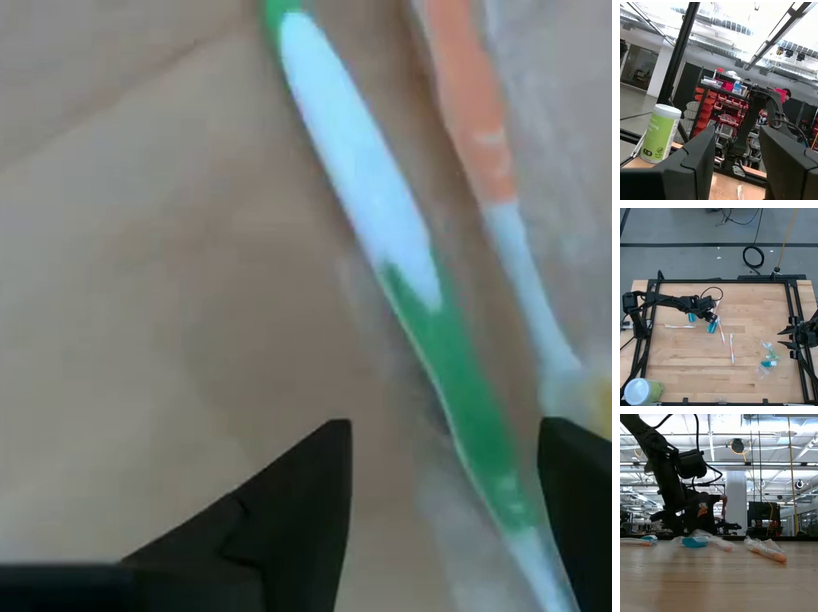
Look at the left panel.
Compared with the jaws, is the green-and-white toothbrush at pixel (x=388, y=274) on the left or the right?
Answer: I'd say left.
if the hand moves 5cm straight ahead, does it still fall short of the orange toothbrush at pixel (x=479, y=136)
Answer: No.
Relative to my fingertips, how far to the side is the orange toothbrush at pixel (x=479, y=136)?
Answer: 0.9cm right, approximately.
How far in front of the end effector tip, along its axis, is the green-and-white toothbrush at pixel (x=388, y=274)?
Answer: About 2.2cm along the axis.
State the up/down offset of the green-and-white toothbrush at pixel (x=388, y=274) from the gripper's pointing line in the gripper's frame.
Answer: Looks like 2.5cm up.
